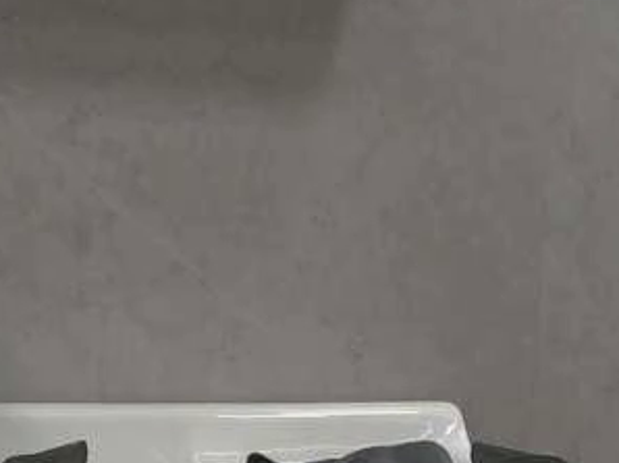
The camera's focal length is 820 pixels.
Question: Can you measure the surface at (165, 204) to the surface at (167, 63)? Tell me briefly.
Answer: Measured point to point, the surface at (165, 204) and the surface at (167, 63) are 10.1 centimetres apart.

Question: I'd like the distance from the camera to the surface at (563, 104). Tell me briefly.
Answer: The surface at (563, 104) has a depth from the camera of 63.8 centimetres.

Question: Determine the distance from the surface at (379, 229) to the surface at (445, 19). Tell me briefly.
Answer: The surface at (379, 229) and the surface at (445, 19) are 16.2 centimetres apart.

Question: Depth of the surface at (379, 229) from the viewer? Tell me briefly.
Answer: From the lens, the surface at (379, 229) is about 61.8 centimetres away.

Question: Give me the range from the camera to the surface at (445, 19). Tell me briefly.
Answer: The camera sees the surface at (445, 19) at a depth of 61.7 centimetres.

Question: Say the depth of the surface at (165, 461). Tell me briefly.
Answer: The camera sees the surface at (165, 461) at a depth of 57.6 centimetres.

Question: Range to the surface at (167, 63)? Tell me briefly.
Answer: The surface at (167, 63) has a depth from the camera of 58.1 centimetres.

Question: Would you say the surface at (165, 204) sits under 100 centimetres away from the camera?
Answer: yes

